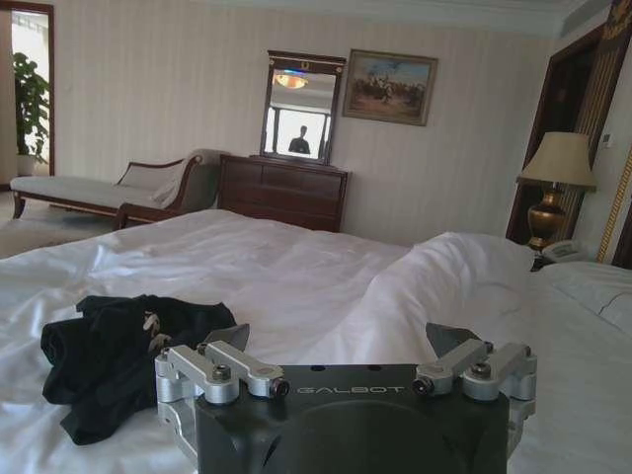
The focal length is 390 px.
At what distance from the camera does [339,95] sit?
141.88 inches

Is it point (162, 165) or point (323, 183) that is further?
point (162, 165)

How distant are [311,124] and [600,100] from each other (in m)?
2.241

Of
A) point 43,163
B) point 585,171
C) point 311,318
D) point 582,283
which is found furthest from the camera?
point 43,163

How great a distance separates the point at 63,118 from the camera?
4.053 meters

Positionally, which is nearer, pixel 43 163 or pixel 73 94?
pixel 73 94

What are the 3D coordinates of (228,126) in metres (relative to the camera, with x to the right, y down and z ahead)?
(-0.869, -1.145, 3.824)

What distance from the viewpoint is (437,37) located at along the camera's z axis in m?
3.395

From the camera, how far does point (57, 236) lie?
322.1cm

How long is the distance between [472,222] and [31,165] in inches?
214.85

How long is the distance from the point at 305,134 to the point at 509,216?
2052 millimetres

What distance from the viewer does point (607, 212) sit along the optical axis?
82.87 inches

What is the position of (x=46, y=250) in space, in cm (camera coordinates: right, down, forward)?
(-69.6, 1.9, 99.5)

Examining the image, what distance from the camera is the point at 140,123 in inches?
155.35

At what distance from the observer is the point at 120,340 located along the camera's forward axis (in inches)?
24.52

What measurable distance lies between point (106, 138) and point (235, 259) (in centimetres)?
359.0

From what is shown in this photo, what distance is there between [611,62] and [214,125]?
317.3cm

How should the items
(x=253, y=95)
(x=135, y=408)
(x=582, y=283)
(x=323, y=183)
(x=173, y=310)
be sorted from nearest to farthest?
(x=135, y=408) → (x=173, y=310) → (x=582, y=283) → (x=323, y=183) → (x=253, y=95)

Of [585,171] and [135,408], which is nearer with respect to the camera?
[135,408]

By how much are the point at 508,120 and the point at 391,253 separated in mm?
2550

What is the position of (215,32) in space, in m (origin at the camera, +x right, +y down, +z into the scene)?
(-0.957, -2.001, 3.658)

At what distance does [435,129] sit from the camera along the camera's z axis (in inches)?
139.67

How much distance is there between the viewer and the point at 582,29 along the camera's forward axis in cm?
281.1
